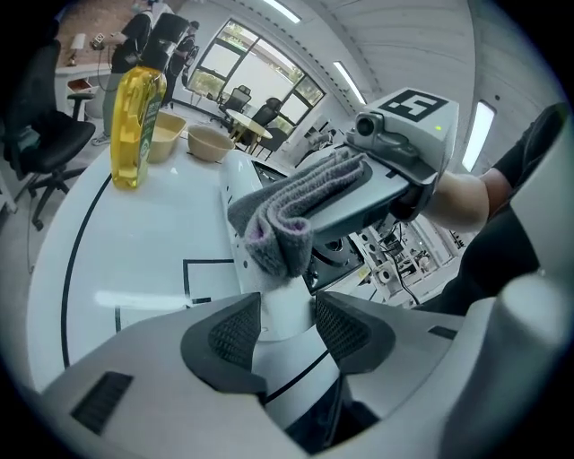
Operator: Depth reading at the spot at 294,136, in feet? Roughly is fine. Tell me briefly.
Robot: 14 ft.
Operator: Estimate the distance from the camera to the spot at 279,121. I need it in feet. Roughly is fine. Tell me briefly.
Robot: 13 ft.
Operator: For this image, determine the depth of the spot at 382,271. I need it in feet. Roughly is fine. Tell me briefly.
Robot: Its depth is about 9 ft.
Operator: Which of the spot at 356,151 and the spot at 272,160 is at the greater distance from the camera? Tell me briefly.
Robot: I think the spot at 272,160.
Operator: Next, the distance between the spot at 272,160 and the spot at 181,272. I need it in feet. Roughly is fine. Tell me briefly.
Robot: My estimate is 13 ft.
